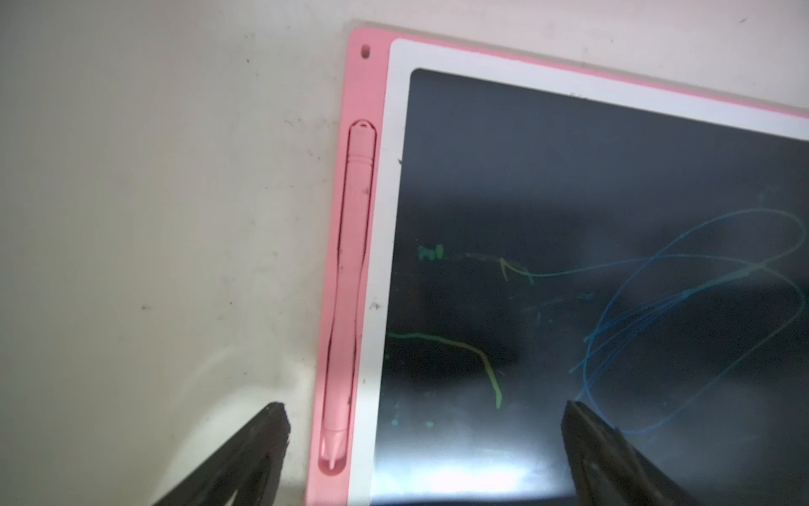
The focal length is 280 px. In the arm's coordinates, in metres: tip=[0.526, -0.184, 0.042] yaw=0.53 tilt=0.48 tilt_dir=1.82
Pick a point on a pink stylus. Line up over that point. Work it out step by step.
Pink stylus: at (346, 327)
Spot straight below the gripper: (412, 394)
Error right in the image ≈ -0.024 m
Error up in the image ≈ 0.024 m
Image right, in the arm's axes = (cos(yaw), sin(yaw)) = (cos(0.53), sin(0.53)) = (0.863, 0.506)
Image up, in the arm's axes = (-sin(yaw), cos(yaw)) = (-0.506, 0.863)
Move = error right × image right + error up × image up = -0.024 × (0.863, 0.506) + 0.024 × (-0.506, 0.863) = (-0.033, 0.009) m
Goal = tip + move = (0.526, -0.184) + (-0.033, 0.009) = (0.493, -0.175) m
Length of the move = √((-0.033)² + 0.009²) = 0.034 m
Lined up already (within 0.02 m)? 0.034 ≥ 0.02, so no
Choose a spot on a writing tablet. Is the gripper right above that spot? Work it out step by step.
Writing tablet: at (588, 250)
Spot straight below the gripper: (412, 394)
Error right in the image ≈ 0.067 m
Error up in the image ≈ 0.051 m
Image right, in the arm's axes = (cos(yaw), sin(yaw)) = (cos(0.53), sin(0.53)) = (0.863, 0.506)
Image up, in the arm's axes = (-sin(yaw), cos(yaw)) = (-0.506, 0.863)
Move = error right × image right + error up × image up = 0.067 × (0.863, 0.506) + 0.051 × (-0.506, 0.863) = (0.032, 0.078) m
Goal = tip + move = (0.526, -0.184) + (0.032, 0.078) = (0.558, -0.106) m
Length of the move = √(0.032² + 0.078²) = 0.084 m
Lined up (within 0.02 m)? 0.084 ≥ 0.02, so no
